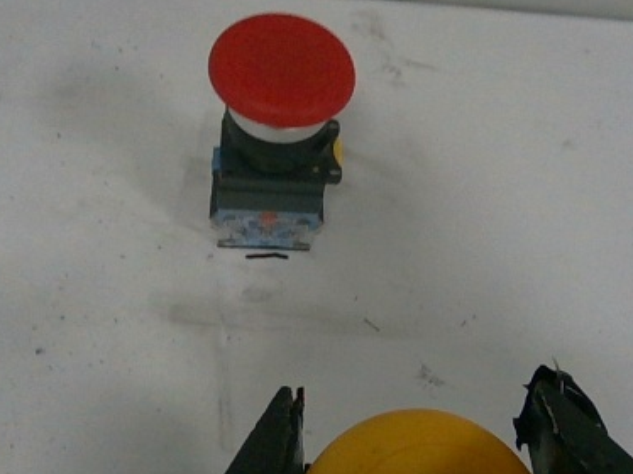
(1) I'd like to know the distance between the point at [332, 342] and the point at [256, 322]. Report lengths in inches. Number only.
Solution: 1.0
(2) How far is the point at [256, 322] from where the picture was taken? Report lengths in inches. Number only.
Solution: 8.6
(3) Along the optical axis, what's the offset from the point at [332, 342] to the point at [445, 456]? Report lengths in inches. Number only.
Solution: -5.5
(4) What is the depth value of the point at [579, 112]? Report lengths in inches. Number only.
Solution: 11.3
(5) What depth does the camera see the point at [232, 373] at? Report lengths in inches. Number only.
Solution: 8.2
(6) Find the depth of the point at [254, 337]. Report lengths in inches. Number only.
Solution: 8.5
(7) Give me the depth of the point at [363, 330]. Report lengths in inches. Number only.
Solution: 8.8
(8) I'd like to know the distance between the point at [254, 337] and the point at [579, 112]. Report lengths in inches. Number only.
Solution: 6.8
